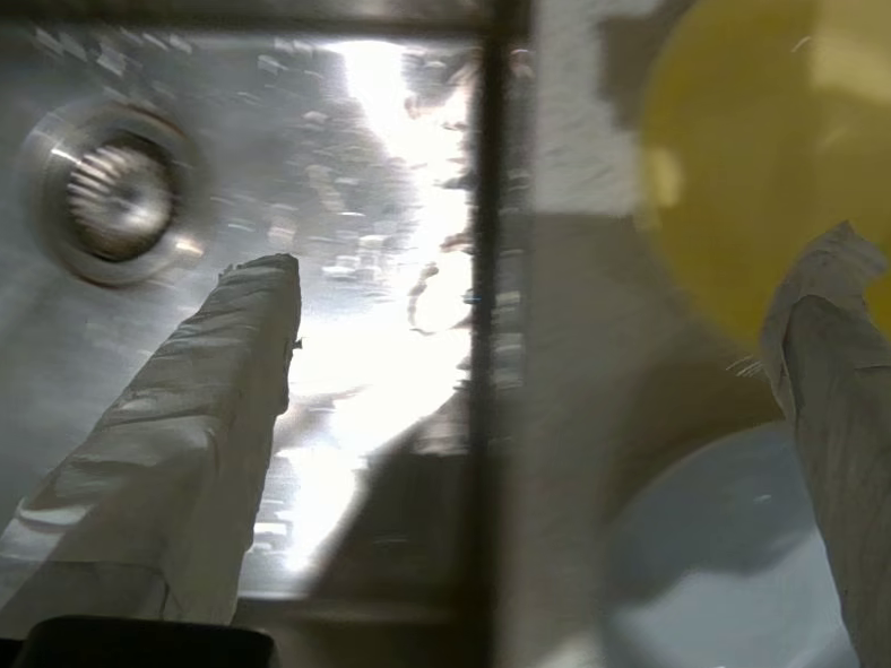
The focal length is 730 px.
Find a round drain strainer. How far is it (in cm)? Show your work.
Location: (109, 161)
Endpoints: (93, 105), (139, 279)
Apparent span = √((139 - 93)² + (279 - 105)²) = 180 px
Actual span ≈ 12.0 cm
Distance = focal length × actual span / apparent span = 730 × 12.0 / 180 = 48.7 cm
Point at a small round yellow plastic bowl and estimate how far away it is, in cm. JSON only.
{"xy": [863, 96], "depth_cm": 24.8}
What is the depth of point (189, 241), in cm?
49.0
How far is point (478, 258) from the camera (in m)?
0.482
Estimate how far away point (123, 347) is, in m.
0.497
